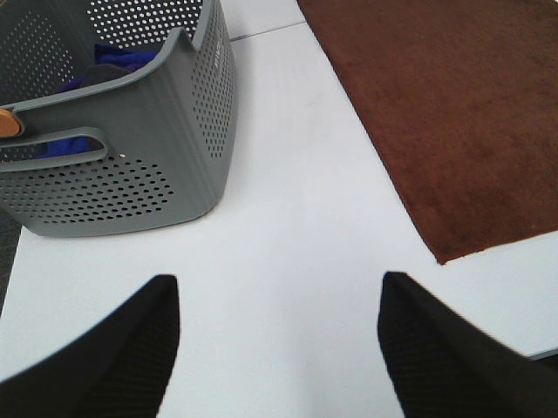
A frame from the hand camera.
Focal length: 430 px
I need to know: is the spot at (155, 171) nearer the camera than the spot at (64, 259) is?
yes

which one is more distant the spot at (169, 236) or the spot at (66, 380)
Answer in a sentence.
Out of the spot at (169, 236) and the spot at (66, 380), the one further from the camera is the spot at (169, 236).

Compute the depth of the spot at (147, 140) in camera coordinates. Answer in a sentence.
Looking through the camera, the spot at (147, 140) is about 14.3 inches away.

Is it the spot at (330, 121) or the spot at (325, 280) that's closer to the camera? Answer in a sentence.
Of the spot at (325, 280) and the spot at (330, 121), the one nearer the lens is the spot at (325, 280).

Find the distance between the spot at (169, 236) and the spot at (66, 380). Answer in a sentence.
The real-world distance between the spot at (169, 236) and the spot at (66, 380) is approximately 15.8 inches.

Any idea how far the spot at (64, 259) is from the spot at (147, 140)? Answer in a sentence.
The spot at (64, 259) and the spot at (147, 140) are 7.7 inches apart.

